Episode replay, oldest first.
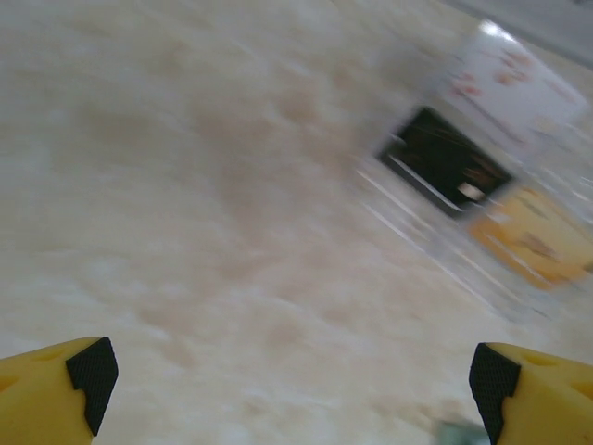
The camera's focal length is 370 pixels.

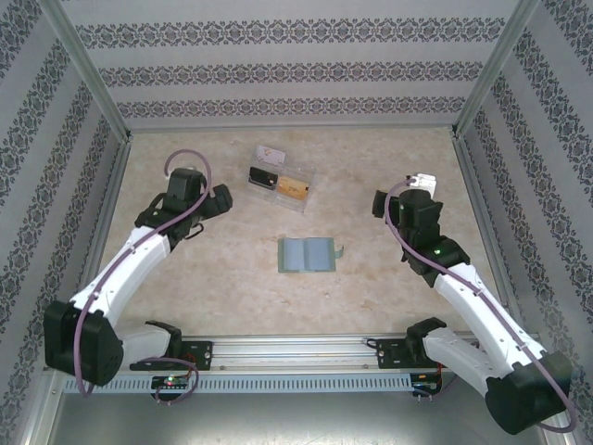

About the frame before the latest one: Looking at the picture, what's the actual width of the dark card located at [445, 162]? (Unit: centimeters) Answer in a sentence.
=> In reality, the dark card located at [445, 162] is 5.1 cm wide.
